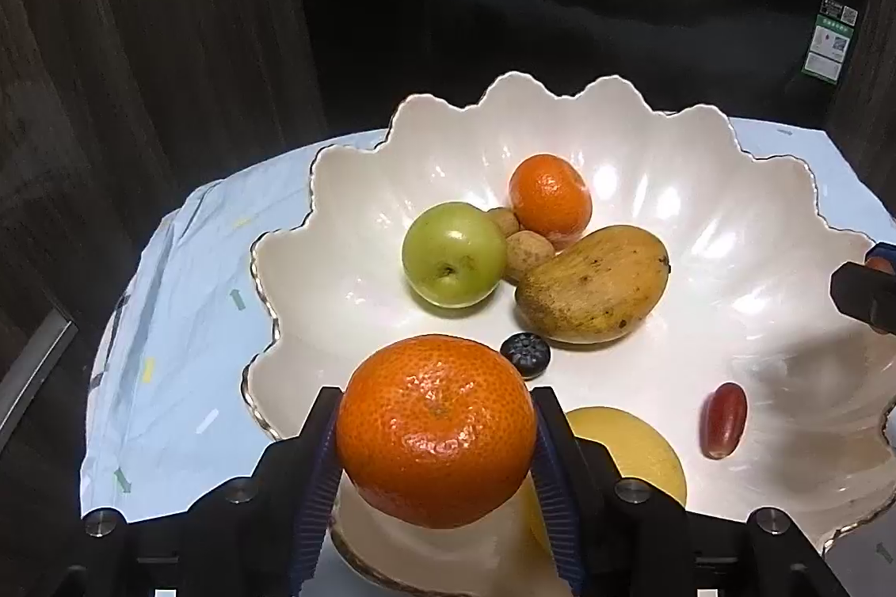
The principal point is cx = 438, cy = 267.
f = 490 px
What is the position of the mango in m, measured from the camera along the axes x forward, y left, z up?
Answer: (0.201, -0.067, -0.003)
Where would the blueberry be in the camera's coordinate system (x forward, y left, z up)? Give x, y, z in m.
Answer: (0.203, -0.038, -0.033)
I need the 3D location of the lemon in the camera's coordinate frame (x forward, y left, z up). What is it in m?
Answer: (0.132, -0.065, -0.053)
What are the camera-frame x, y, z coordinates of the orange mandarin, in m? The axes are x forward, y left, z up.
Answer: (0.090, 0.000, -0.030)
